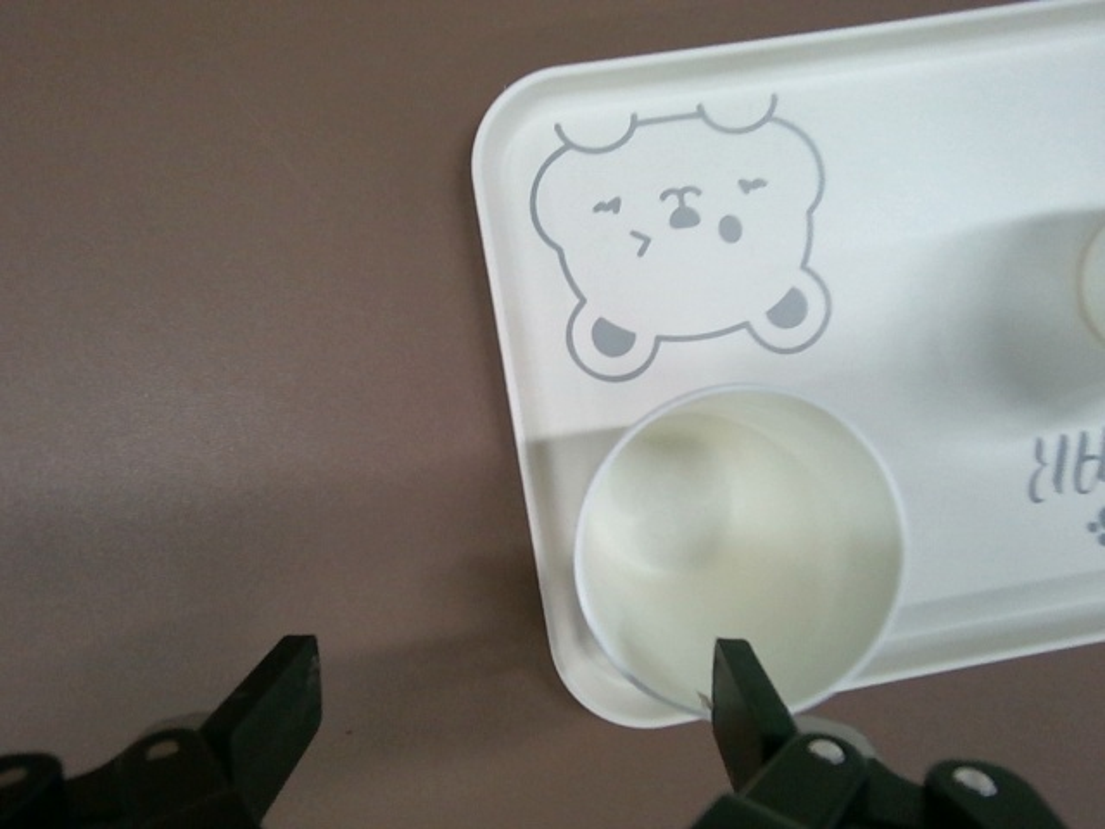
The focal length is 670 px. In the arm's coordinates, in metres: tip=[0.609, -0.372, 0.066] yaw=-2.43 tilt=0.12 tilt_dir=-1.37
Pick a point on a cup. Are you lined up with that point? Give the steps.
Cup: at (743, 513)
Going straight down, the gripper lands at: (517, 604)
Offset right in the picture: about 0.080 m
Offset up in the picture: about 0.030 m
Picture right, in the arm's axes = (cos(yaw), sin(yaw)) = (cos(-2.43), sin(-2.43)) = (-0.757, -0.653)
Picture up, in the arm's axes = (-sin(yaw), cos(yaw)) = (0.653, -0.757)
Move = offset right * picture right + offset up * picture up = 0.080 * (-0.757, -0.653) + 0.030 * (0.653, -0.757) = (-0.041, -0.075) m
New position = tip + move = (0.609, -0.372) + (-0.041, -0.075) = (0.568, -0.447) m
Distance to move = sqrt((-0.041)^2 + (-0.075)^2) = 0.085 m
Lined up (within 0.02 m)? 0.085 >= 0.02, so no
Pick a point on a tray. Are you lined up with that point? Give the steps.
Tray: at (895, 180)
Going straight down, the gripper lands at: (517, 604)
Offset right in the picture: about 0.138 m
Offset up in the picture: about 0.148 m
Picture right, in the arm's axes = (cos(yaw), sin(yaw)) = (cos(-2.43), sin(-2.43)) = (-0.757, -0.653)
Picture up, in the arm's axes = (-sin(yaw), cos(yaw)) = (0.653, -0.757)
Move = offset right * picture right + offset up * picture up = 0.138 * (-0.757, -0.653) + 0.148 * (0.653, -0.757) = (-0.008, -0.202) m
New position = tip + move = (0.609, -0.372) + (-0.008, -0.202) = (0.601, -0.574) m
Distance to move = sqrt((-0.008)^2 + (-0.202)^2) = 0.202 m
Lined up (within 0.02 m)? 0.202 >= 0.02, so no
